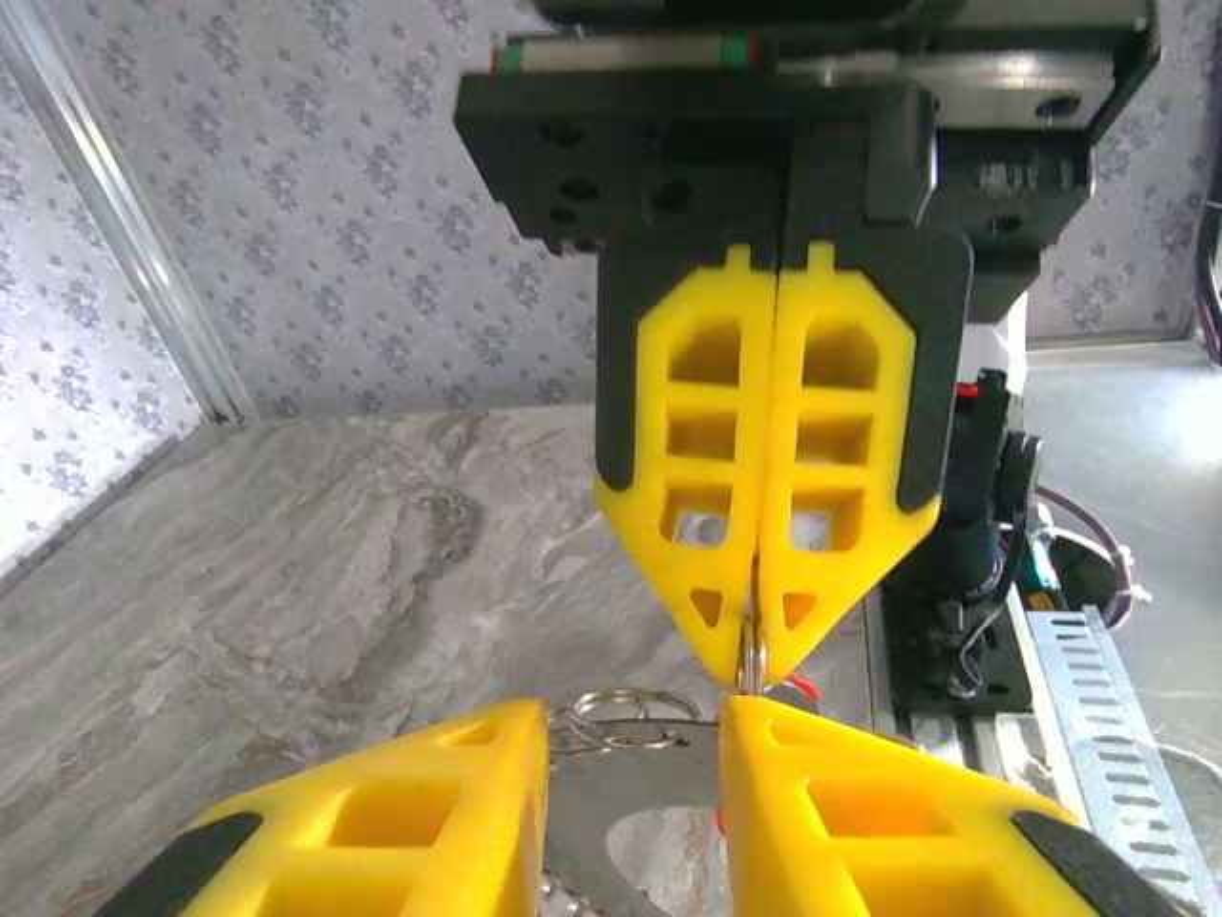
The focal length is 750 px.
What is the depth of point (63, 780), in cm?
45.9
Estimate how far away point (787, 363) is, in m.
0.107
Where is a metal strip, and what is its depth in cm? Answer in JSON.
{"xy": [172, 300], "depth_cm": 84.4}
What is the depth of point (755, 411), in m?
0.109
